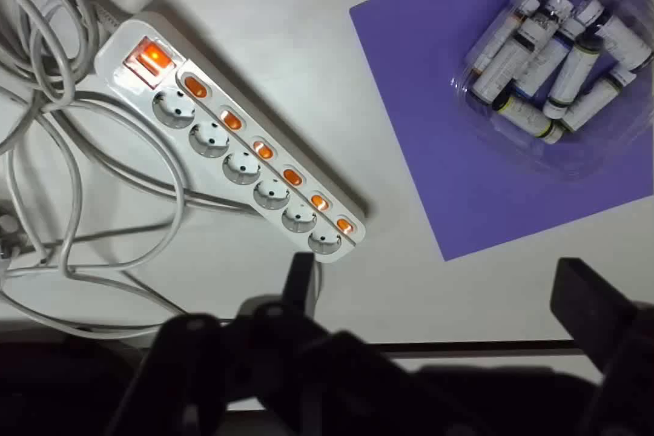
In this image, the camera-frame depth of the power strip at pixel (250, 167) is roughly 48 centimeters.
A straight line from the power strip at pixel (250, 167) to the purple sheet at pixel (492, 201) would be 29 centimeters long.
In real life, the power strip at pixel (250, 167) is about 32 centimeters long.
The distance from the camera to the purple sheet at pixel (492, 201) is 54 centimeters.
